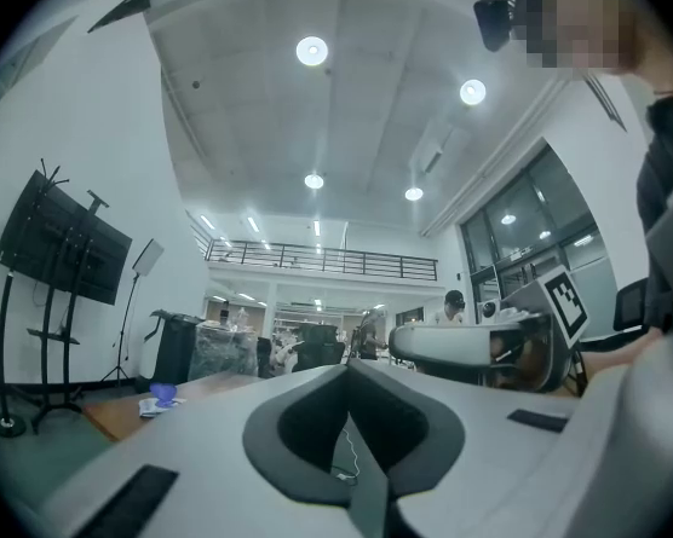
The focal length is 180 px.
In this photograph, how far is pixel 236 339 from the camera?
157.0 centimetres

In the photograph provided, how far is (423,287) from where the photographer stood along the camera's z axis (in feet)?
18.041

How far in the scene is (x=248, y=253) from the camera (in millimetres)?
5558

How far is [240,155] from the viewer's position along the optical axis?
4938 mm

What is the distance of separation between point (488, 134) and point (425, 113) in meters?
1.577

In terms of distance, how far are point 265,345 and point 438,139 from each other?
17.550ft

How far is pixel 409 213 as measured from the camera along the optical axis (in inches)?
246.55

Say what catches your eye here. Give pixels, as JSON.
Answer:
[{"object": "pack", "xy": [157, 398]}]

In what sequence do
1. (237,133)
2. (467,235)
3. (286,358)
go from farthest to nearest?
(467,235) → (237,133) → (286,358)

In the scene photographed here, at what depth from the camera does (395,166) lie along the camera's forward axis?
4.906m

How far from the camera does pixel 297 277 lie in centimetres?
519.1

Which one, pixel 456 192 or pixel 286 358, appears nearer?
pixel 286 358

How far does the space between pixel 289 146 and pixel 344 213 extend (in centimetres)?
293.2

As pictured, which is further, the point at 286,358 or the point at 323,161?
the point at 323,161

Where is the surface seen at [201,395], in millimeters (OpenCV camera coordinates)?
(-614, 565, 618)

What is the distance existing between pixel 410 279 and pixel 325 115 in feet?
17.211

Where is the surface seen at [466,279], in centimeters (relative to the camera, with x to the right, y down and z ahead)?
(373.4, 29.6, 456.8)

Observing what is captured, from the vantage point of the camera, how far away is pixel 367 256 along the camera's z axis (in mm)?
5903
